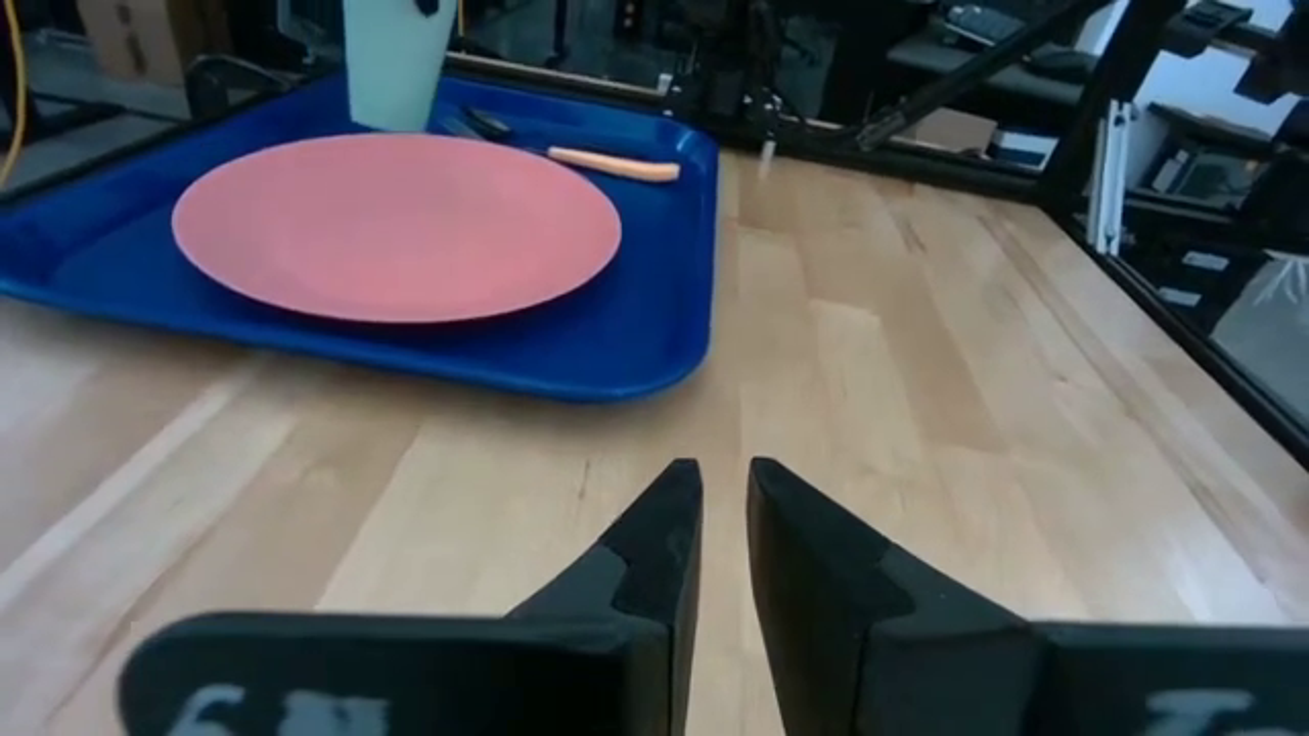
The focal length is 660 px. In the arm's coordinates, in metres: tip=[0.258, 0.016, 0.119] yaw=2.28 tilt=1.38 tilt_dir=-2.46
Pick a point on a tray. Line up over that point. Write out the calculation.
Tray: at (602, 346)
Where the gripper would land: below the picture
Error right in the picture ≈ -0.025 m
Error up in the picture ≈ 0.239 m
Picture right, in the arm's axes = (cos(yaw), sin(yaw)) = (cos(2.28), sin(2.28)) = (-0.651, 0.759)
Picture up, in the arm's axes = (-sin(yaw), cos(yaw)) = (-0.759, -0.651)
Move = error right × picture right + error up × picture up = -0.025 × (-0.651, 0.759) + 0.239 × (-0.759, -0.651) = (-0.165, -0.175) m
Goal = tip + move = (0.258, 0.016) + (-0.165, -0.175) = (0.093, -0.159) m
Distance to move = √((-0.165)² + (-0.175)²) = 0.241 m
Lined up before moving (within 0.02 m)? 0.241 ≥ 0.02, so no
